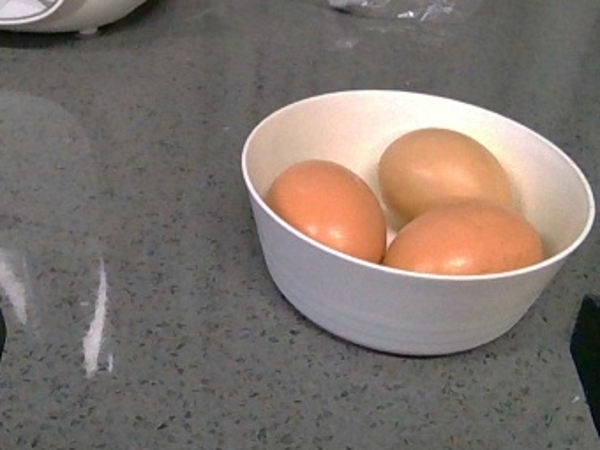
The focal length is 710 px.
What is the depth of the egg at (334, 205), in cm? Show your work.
Actual span ≈ 4.2 cm
Edge pixels: (277, 177), (386, 231)
Apparent span = √((386 − 277)² + (231 − 177)²) = 122 px
Depth = focal length × actual span ÷ apparent span = 710 × 4.2 ÷ 122 = 24.4 cm
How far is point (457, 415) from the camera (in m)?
0.21
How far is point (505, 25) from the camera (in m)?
0.51
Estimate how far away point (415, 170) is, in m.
0.26
